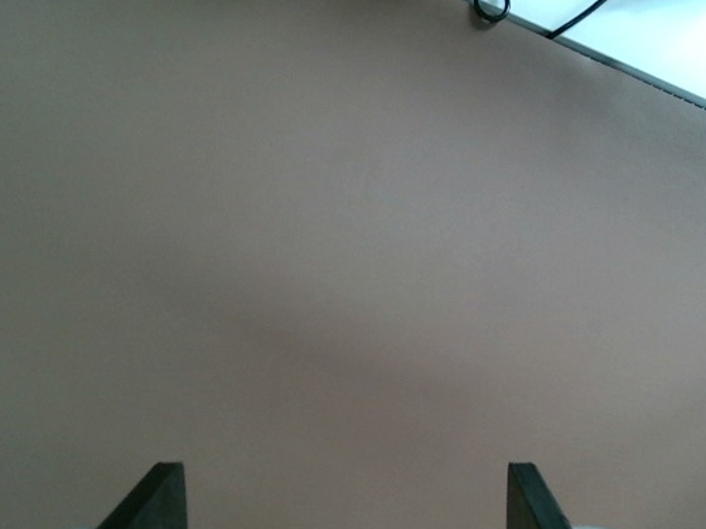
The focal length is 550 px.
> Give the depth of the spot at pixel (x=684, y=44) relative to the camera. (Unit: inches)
21.9in
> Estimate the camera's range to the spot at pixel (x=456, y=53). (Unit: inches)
22.2in
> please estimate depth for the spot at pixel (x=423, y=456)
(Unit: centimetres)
57.6cm
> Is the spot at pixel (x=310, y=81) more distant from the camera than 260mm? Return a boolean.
true
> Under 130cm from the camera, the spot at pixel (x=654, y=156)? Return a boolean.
true
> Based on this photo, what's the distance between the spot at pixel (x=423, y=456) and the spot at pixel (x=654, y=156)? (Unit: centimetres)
39.8cm
